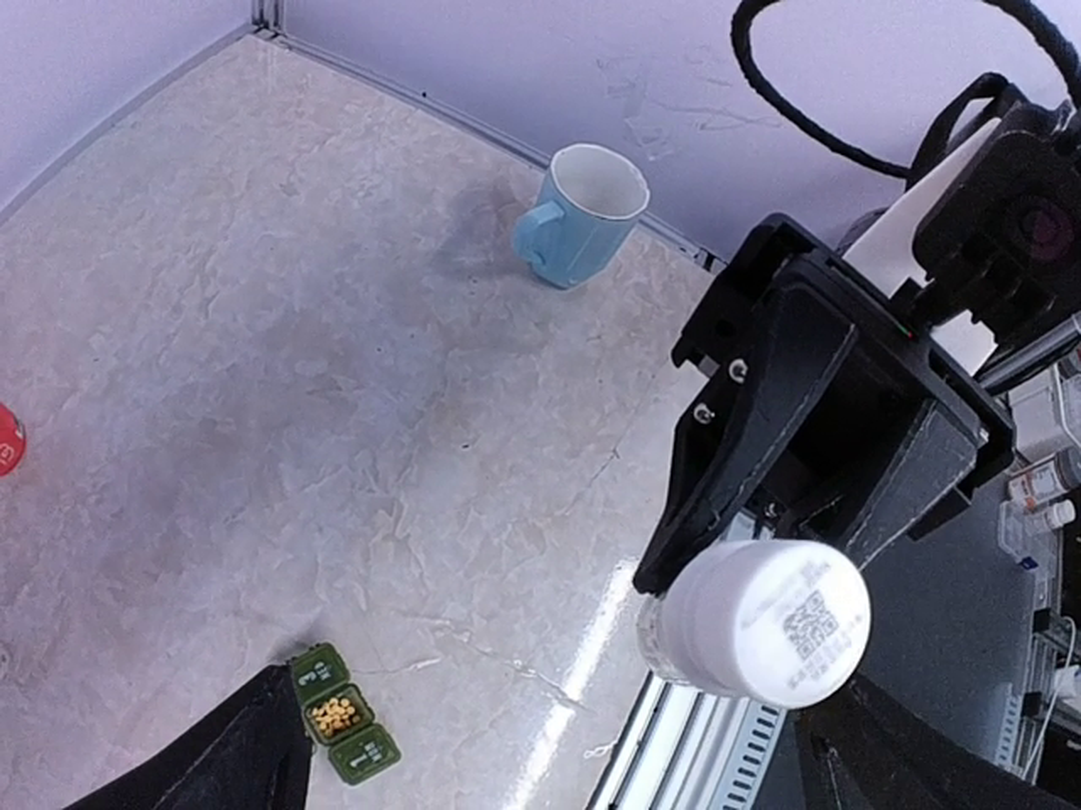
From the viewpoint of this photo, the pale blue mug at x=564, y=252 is 47.3 cm away.
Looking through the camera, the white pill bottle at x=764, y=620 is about 8.5 cm away.
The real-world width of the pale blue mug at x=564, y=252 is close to 7.7 cm.
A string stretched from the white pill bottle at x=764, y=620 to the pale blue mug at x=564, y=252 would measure 41.9 cm.
